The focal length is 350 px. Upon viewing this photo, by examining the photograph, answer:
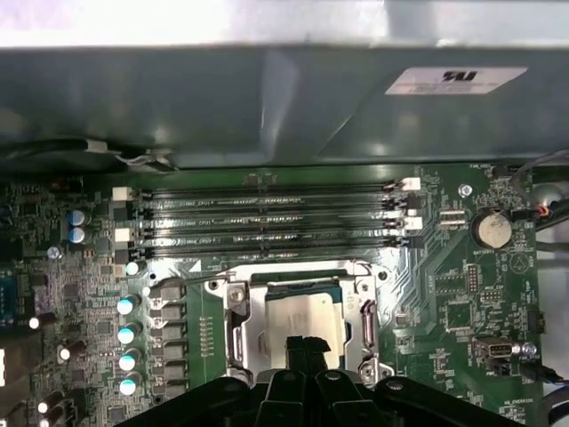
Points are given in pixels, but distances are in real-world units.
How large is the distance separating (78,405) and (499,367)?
0.231m

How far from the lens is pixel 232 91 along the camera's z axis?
0.323 feet

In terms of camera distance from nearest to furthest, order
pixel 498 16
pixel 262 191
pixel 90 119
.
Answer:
pixel 498 16
pixel 90 119
pixel 262 191

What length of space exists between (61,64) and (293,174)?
12.8 cm

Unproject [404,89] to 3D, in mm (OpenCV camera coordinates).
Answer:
(33, -34, 94)

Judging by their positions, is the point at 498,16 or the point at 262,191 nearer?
the point at 498,16

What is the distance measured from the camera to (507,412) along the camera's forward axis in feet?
0.670

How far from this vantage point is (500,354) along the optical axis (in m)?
0.192

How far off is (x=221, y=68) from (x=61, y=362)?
0.177 meters

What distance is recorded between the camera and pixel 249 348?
0.176m

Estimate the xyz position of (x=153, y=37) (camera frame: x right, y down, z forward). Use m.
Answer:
(-0.027, -0.037, 0.073)

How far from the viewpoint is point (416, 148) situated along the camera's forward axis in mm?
172

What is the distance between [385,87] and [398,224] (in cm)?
11.2

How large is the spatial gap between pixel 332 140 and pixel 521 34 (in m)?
0.081

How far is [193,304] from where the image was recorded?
19.0 cm

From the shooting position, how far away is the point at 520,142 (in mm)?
167

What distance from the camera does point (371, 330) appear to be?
19.2 cm

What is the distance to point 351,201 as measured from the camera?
19.6 centimetres

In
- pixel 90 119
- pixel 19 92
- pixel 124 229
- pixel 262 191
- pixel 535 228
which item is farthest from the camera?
pixel 535 228

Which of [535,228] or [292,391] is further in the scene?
[535,228]

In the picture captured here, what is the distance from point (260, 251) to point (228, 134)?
0.231ft

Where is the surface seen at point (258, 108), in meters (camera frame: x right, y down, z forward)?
(-0.008, -0.035, 0.112)
